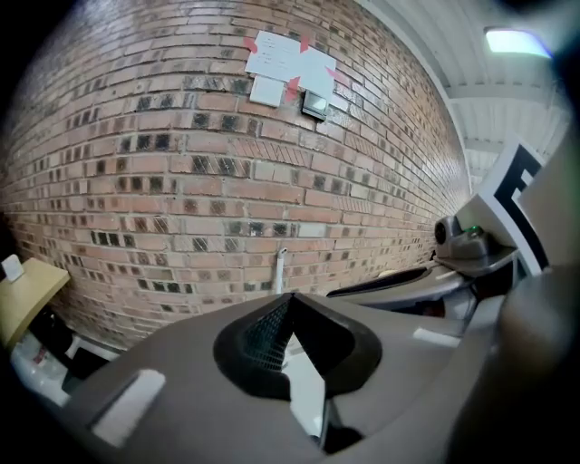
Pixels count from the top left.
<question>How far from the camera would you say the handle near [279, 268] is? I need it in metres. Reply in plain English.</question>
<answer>From where the picture was taken, the handle near [279, 268] is about 0.487 metres away.</answer>
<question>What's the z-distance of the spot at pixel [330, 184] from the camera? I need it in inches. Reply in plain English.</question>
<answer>In camera coordinates, the spot at pixel [330, 184] has a depth of 18.4 inches.</answer>
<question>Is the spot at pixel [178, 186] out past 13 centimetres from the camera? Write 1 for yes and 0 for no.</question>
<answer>1</answer>
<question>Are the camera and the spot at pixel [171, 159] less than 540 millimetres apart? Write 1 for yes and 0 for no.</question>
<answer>1</answer>
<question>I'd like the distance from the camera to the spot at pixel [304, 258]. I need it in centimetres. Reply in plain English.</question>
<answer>Seen from the camera, the spot at pixel [304, 258] lies at a depth of 54.0 centimetres.</answer>
